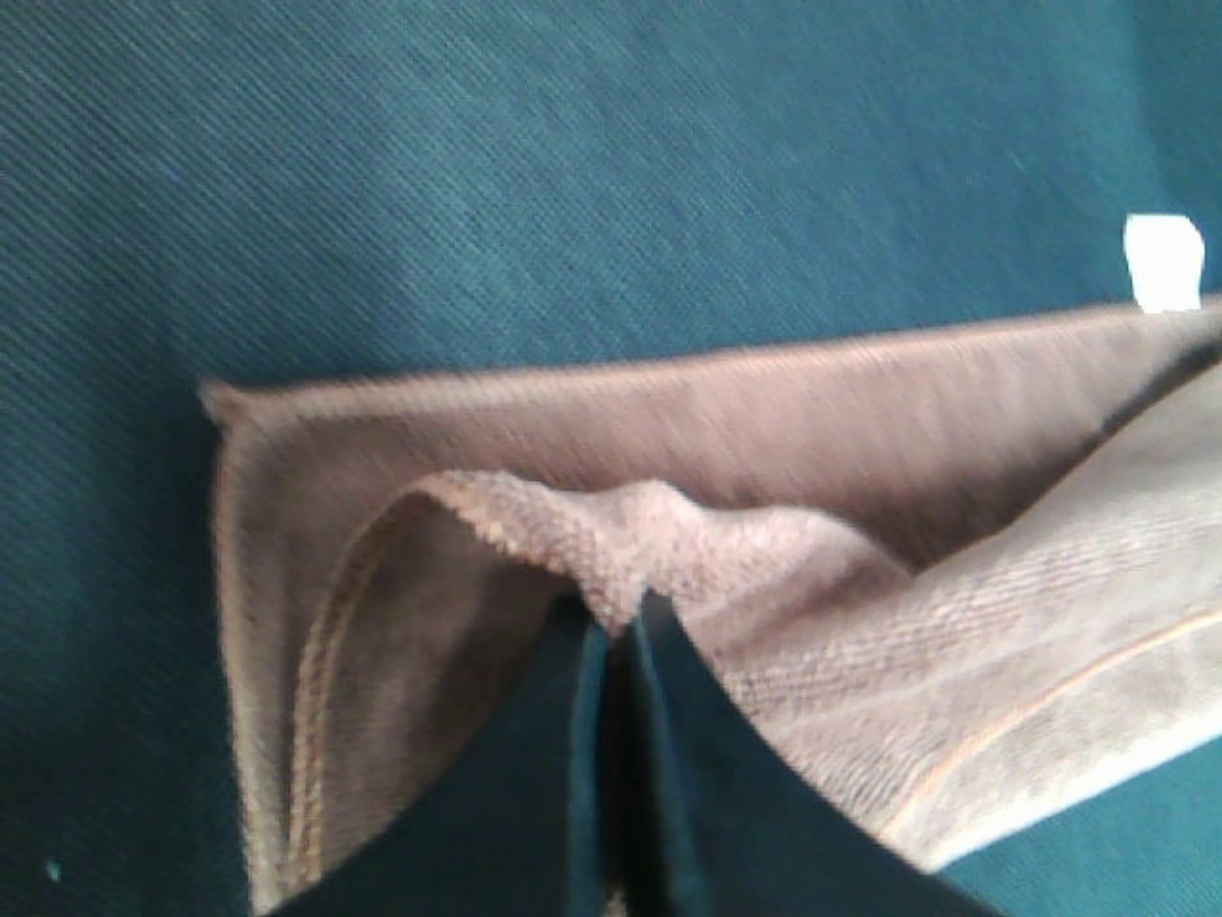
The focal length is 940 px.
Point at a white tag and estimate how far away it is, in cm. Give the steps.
Pixel: (1165, 247)
Endpoints: (1163, 214), (1163, 310)
Apparent size = 310 - 214 = 96 px
Physical size ~ 2.7 cm
Depth = focal length * physical size / apparent size = 940 * 2.7 / 96 = 26.4 cm
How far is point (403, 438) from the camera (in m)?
0.161
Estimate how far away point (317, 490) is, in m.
0.153
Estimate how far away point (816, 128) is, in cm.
21.2
